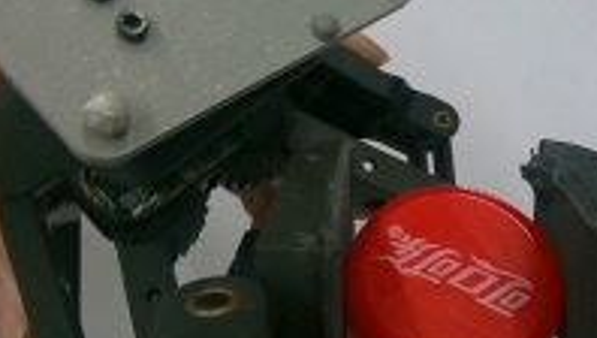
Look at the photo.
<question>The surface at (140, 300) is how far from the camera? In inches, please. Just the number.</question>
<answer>5.4</answer>
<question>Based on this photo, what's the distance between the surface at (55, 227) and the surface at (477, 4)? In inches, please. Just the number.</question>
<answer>11.8</answer>
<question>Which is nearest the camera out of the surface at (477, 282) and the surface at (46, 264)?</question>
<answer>surface at (477, 282)</answer>
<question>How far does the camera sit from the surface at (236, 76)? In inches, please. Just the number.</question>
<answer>3.8</answer>
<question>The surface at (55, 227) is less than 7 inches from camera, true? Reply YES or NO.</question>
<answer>YES.</answer>
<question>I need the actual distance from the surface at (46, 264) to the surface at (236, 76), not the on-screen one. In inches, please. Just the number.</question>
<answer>2.5</answer>
